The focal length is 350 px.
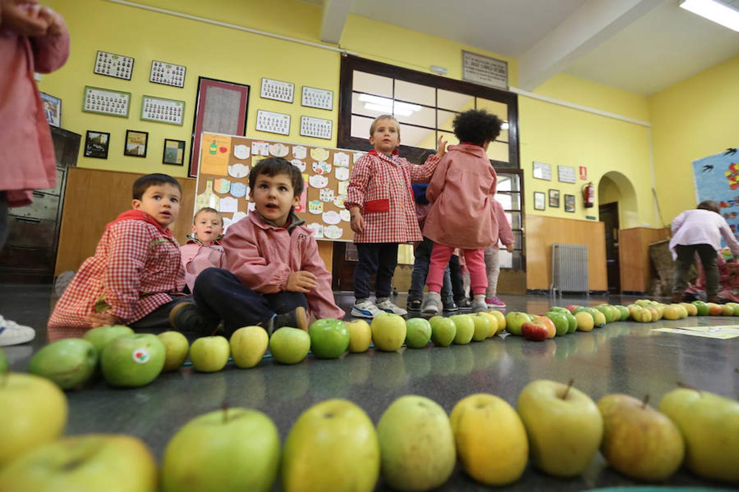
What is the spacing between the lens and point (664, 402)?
2.00 feet

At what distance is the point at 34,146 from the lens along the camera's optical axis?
44.5 inches

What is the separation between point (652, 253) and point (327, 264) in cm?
678

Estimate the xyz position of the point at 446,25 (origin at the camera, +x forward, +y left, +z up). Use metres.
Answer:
(5.93, -1.32, 3.77)

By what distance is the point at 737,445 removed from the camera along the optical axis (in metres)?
0.50

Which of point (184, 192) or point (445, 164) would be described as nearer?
point (445, 164)

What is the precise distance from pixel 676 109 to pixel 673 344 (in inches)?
336

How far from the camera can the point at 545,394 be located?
0.57 m

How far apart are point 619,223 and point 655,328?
282 inches

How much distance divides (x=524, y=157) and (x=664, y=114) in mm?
3829

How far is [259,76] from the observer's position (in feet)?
16.9

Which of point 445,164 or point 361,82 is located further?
point 361,82

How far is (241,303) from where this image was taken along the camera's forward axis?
1437mm

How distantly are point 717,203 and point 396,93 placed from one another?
6.22m

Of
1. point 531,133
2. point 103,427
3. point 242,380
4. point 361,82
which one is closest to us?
point 103,427

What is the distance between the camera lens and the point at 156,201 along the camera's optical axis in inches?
70.6

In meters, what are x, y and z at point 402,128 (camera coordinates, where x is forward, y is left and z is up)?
(6.40, -0.60, 2.18)

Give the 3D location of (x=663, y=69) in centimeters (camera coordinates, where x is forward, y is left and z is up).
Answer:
(694, -589, 355)

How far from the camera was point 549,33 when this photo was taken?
19.7ft

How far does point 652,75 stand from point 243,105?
8.13m

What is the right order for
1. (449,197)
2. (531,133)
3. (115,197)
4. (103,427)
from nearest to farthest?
(103,427)
(449,197)
(115,197)
(531,133)

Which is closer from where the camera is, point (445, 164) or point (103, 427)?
point (103, 427)

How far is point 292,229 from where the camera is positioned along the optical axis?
1746 mm
